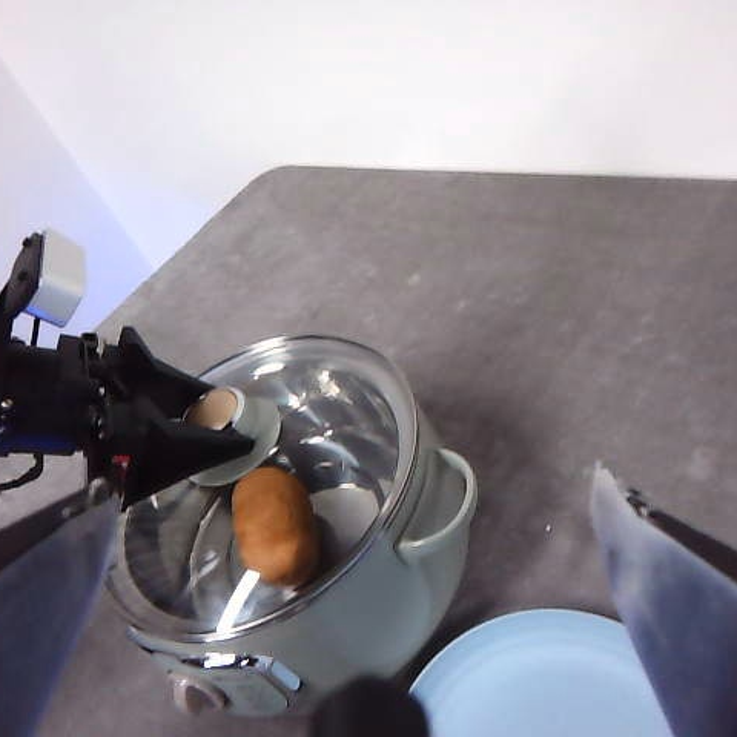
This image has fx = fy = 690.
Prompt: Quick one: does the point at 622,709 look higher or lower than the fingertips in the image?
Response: lower

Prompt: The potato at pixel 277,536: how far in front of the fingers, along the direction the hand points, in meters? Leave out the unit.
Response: 0.275

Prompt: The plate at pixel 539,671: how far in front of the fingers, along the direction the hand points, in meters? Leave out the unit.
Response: 0.222

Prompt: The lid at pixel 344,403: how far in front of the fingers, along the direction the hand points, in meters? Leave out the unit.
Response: 0.363

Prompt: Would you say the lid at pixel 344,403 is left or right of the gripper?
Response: left

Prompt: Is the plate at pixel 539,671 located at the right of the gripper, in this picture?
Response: yes

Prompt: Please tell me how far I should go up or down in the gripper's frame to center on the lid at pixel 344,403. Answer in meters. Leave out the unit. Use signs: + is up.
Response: -0.143

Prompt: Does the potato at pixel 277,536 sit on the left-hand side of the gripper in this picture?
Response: yes

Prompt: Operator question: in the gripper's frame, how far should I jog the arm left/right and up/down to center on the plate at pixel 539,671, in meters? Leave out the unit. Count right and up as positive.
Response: 0.114, -0.264

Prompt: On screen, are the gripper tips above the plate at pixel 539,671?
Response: yes

